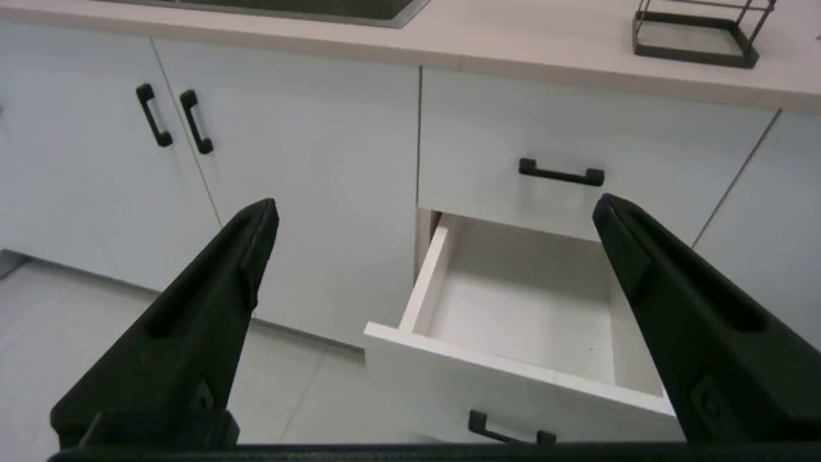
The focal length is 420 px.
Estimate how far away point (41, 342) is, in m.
1.044
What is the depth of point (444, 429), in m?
0.574
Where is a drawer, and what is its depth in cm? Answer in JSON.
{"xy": [668, 146], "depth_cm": 48.4}
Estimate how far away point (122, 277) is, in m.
1.034
